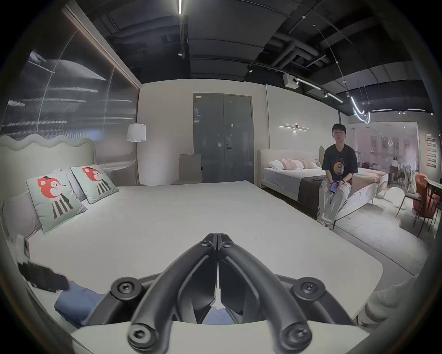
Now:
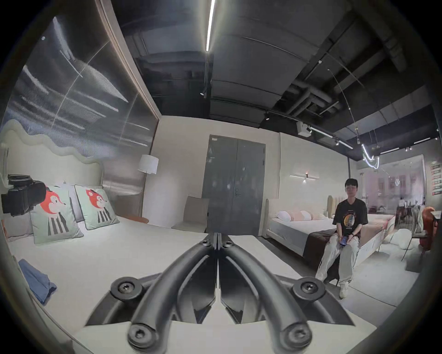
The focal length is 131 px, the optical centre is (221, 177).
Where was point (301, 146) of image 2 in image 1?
[289, 97]
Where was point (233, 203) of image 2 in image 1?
[225, 157]
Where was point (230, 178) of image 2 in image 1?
[219, 134]
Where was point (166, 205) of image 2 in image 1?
[161, 170]
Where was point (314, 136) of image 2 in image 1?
[302, 88]
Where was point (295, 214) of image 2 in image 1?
[287, 163]
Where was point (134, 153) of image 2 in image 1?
[121, 126]
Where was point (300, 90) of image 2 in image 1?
[283, 43]
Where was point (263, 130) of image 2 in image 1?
[248, 83]
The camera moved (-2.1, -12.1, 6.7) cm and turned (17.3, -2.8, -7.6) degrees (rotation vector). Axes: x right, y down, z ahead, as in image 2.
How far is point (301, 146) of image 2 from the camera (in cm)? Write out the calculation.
Same point in image 1: (289, 97)
Lens distortion: too large to triangulate
Estimated depth ≈ 333.5 cm
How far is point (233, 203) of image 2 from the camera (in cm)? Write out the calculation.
Same point in image 1: (225, 157)
Lens distortion: small
Corrected for the turn = (225, 157) rotated by (-17.3, 2.8, 7.6) degrees = (231, 198)
Disparity in y = 198 - 203 = -5 px, too small to triangulate
Estimated depth ≈ 293.9 cm
